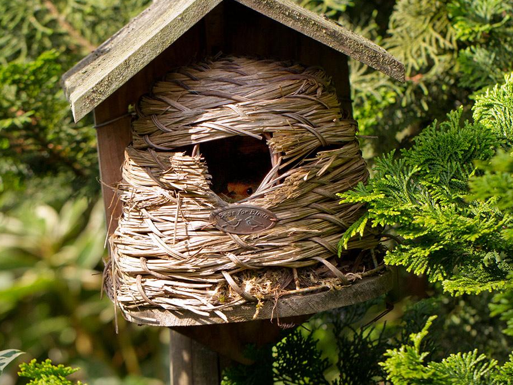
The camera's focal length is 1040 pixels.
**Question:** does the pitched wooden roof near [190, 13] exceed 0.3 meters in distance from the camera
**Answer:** Yes.

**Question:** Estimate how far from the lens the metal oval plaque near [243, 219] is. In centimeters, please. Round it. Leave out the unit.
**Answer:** 60

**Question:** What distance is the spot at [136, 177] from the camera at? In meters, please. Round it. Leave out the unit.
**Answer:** 0.62

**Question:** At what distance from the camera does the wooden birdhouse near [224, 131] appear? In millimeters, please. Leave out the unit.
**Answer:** 602

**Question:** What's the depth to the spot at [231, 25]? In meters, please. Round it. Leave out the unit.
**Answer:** 0.68

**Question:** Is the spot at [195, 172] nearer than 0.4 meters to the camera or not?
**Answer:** No.

